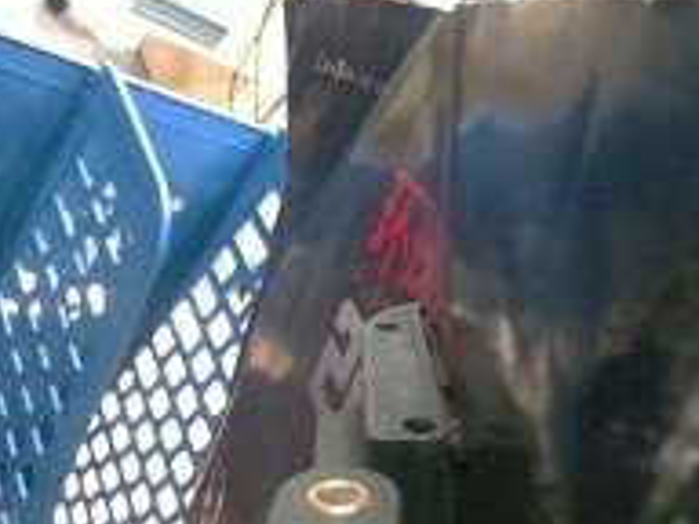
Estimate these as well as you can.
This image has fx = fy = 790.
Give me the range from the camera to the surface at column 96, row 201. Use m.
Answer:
About 0.272 metres from the camera.
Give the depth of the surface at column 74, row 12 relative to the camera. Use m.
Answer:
Roughly 2.186 metres from the viewpoint.
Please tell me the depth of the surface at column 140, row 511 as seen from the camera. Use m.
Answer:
It's 0.371 metres away.
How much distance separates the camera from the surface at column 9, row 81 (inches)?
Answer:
10.8 inches, roughly.
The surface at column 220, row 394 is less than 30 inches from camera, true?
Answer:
yes
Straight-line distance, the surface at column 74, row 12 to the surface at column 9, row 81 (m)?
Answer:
That's roughly 2.099 metres.
